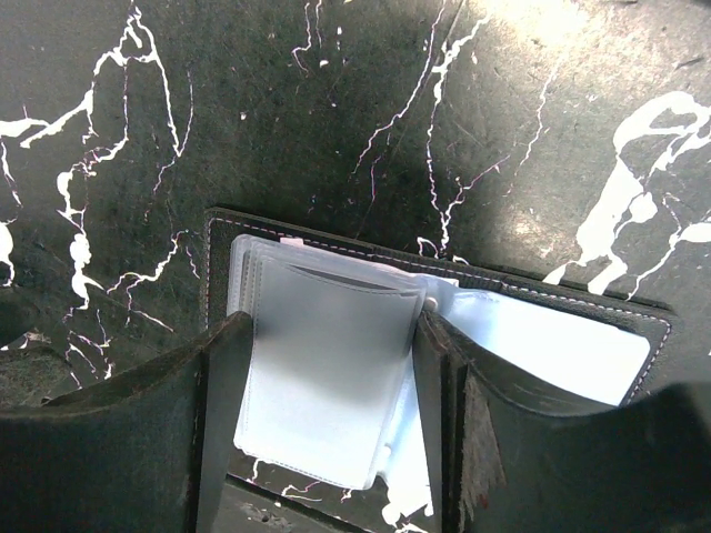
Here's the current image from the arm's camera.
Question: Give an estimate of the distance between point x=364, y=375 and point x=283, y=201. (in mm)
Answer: 65

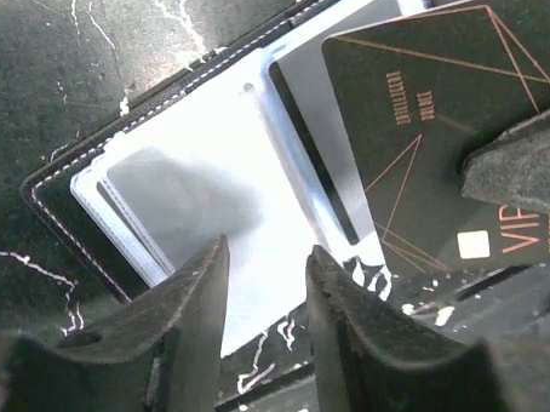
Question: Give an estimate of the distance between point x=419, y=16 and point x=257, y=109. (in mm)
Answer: 63

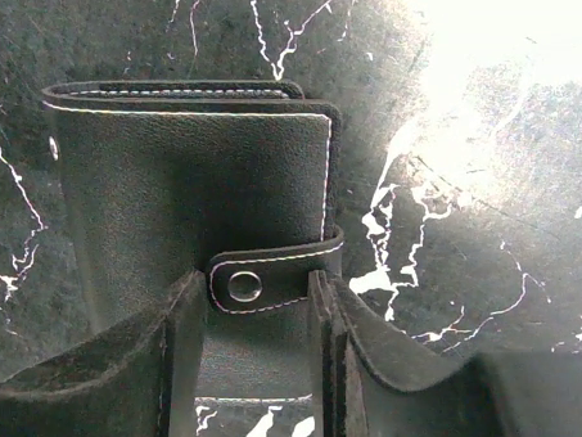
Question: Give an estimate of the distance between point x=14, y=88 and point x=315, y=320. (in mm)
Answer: 111

